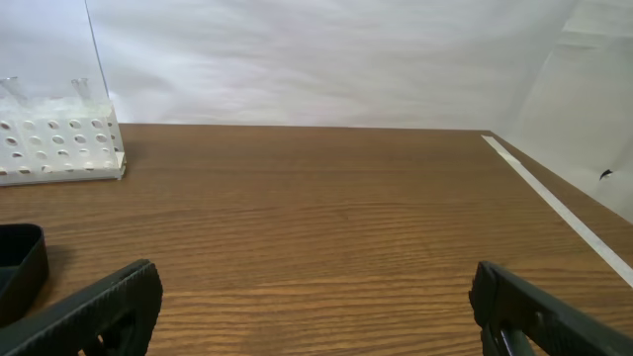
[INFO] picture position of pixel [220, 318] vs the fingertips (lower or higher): lower
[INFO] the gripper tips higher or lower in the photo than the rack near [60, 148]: lower
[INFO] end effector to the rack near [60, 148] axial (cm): 28.5
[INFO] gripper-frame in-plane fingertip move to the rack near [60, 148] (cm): left by 31.7; down by 7.8
